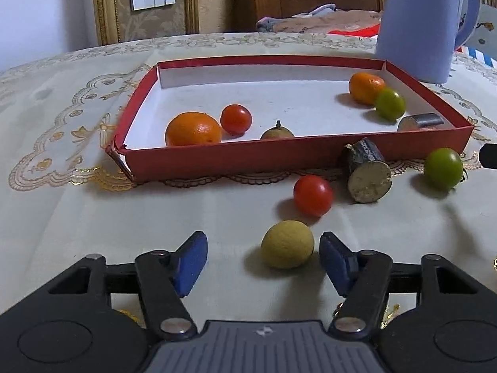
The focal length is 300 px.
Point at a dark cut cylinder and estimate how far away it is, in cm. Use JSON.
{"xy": [370, 171], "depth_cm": 19.3}
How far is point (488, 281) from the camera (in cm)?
14.1
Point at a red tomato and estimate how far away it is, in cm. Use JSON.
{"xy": [313, 195], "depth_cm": 18.4}
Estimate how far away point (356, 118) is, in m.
0.302
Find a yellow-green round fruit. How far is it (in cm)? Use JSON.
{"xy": [287, 244], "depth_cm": 14.9}
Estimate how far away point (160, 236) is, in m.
0.173
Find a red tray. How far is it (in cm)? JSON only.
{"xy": [266, 157], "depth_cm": 21.2}
